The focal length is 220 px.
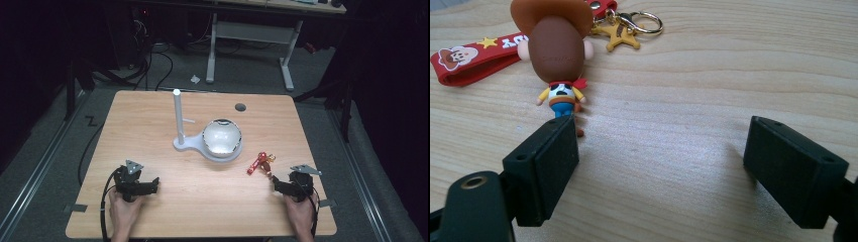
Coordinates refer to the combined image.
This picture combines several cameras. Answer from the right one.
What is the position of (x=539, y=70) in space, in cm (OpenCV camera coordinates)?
(-4.8, -2.4, 10.1)

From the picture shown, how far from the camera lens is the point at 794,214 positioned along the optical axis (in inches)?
2.68

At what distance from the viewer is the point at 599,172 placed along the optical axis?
9.9 centimetres

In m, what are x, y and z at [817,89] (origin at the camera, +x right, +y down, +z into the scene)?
(0.097, -0.017, 0.121)

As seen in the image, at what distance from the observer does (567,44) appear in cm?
10.2

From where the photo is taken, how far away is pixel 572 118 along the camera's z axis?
0.286 ft

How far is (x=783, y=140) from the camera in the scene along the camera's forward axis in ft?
0.24

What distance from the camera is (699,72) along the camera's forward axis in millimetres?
125

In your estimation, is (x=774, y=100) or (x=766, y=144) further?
(x=774, y=100)

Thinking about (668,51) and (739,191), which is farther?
(668,51)

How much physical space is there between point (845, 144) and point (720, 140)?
60mm

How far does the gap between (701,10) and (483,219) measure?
0.529ft

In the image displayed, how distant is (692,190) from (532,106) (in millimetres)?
90

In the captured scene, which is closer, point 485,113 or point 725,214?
point 725,214

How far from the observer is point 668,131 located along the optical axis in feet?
0.36

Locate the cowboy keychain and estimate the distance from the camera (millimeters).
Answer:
(557,61), 100 millimeters

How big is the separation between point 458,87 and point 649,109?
0.11m

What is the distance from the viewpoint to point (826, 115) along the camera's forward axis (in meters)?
0.11
